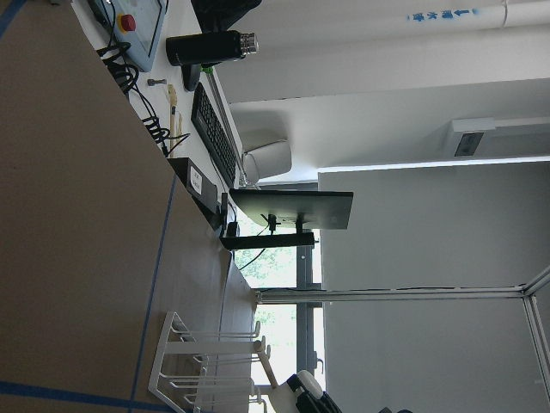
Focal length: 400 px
<question>Can you tell me whether the surface at (78, 274) or the surface at (180, 200) is closer to the camera?
1) the surface at (78, 274)
2) the surface at (180, 200)</question>
<answer>1</answer>
<question>What distance is the surface at (156, 374) from the camera at?
1) 367 millimeters
2) 634 millimeters
3) 1095 millimeters
4) 212 millimeters</question>
<answer>2</answer>
<question>From this vantage point, how far off is the surface at (329, 37)?
1) 2367 millimeters
2) 1079 millimeters</question>
<answer>1</answer>
